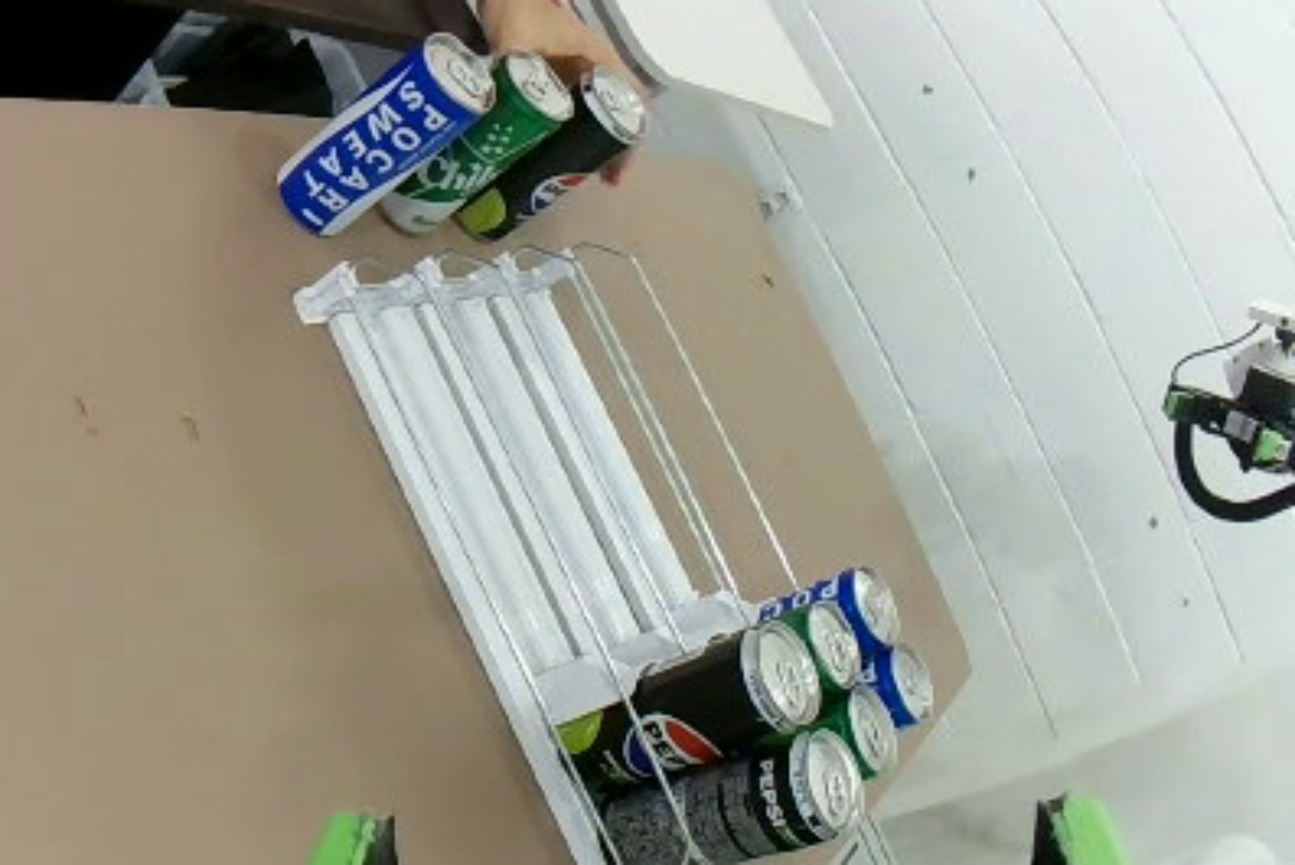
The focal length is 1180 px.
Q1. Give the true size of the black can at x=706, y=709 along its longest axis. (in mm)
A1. 137 mm.

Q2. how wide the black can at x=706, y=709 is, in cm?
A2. 5.4 cm.

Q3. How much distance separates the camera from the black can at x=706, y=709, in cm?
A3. 56.0 cm.

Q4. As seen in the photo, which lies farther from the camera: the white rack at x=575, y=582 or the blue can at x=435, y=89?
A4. The white rack.

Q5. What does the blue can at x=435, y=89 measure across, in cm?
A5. 4.8 cm.

